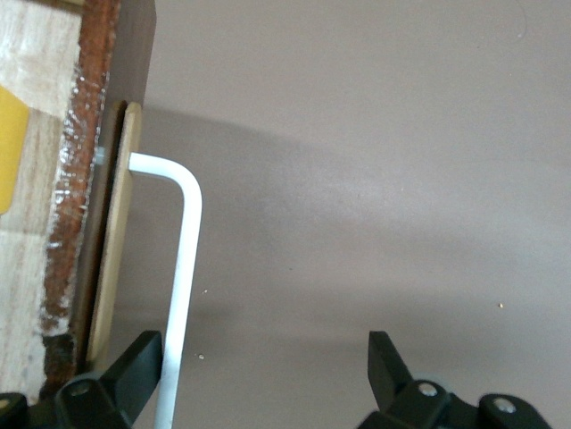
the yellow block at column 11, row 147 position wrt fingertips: 0.11 m to the left; 0.09 m up; 0.00 m back
